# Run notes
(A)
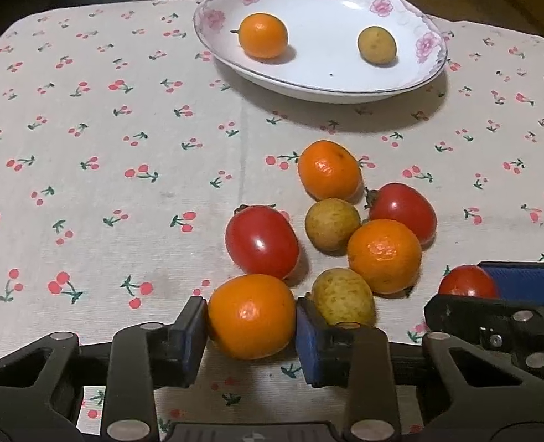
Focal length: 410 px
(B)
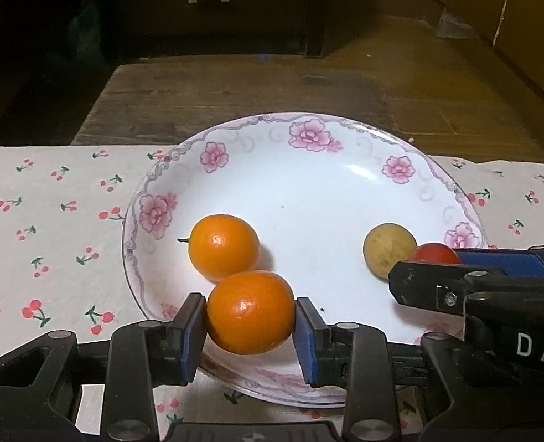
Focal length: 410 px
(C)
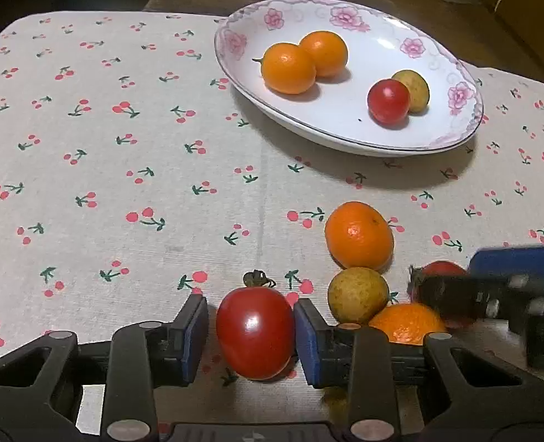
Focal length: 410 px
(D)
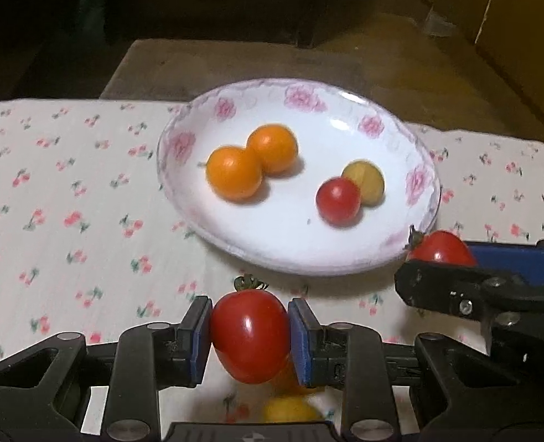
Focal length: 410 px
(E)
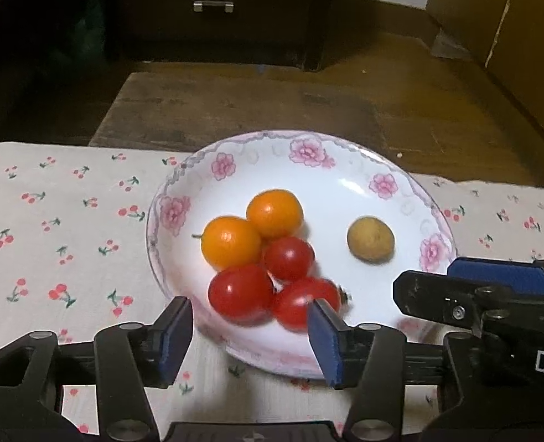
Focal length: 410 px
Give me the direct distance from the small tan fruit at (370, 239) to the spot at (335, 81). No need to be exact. 0.84 m.
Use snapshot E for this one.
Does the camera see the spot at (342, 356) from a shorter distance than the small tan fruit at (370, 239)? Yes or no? Yes.
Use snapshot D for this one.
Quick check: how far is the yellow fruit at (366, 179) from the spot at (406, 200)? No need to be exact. 0.03 m.
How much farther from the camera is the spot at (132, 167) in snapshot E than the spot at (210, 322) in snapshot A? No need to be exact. 0.16 m.
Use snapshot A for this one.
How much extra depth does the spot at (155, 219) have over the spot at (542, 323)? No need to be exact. 0.09 m.
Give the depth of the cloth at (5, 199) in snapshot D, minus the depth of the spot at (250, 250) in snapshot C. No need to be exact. 0.05 m.
